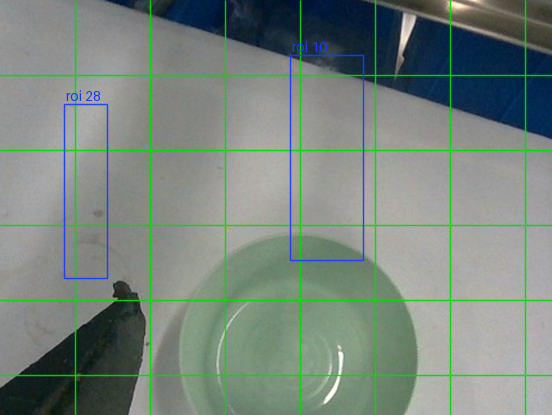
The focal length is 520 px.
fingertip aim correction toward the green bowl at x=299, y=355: left 20 mm; down 156 mm
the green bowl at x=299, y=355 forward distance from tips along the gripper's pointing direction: 132 mm
